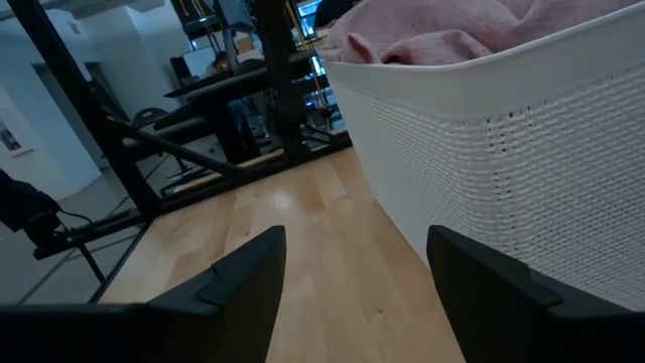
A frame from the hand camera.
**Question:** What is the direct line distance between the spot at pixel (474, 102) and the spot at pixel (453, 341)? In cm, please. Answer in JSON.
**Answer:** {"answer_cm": 20.0}

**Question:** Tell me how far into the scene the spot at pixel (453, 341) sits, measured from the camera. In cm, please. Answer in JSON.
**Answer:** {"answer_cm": 26.3}

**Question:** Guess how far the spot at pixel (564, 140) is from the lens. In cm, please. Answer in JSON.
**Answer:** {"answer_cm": 17.1}

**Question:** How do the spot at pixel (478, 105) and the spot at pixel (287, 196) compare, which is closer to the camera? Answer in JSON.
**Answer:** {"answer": "spot at pixel (478, 105)"}

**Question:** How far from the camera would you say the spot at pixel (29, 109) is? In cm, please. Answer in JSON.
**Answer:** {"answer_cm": 348.1}

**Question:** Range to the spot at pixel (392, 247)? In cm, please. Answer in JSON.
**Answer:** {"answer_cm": 39.3}

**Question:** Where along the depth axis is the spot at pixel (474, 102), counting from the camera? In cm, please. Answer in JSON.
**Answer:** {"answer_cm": 15.9}

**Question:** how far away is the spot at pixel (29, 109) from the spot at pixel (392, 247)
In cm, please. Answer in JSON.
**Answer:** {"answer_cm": 457.8}

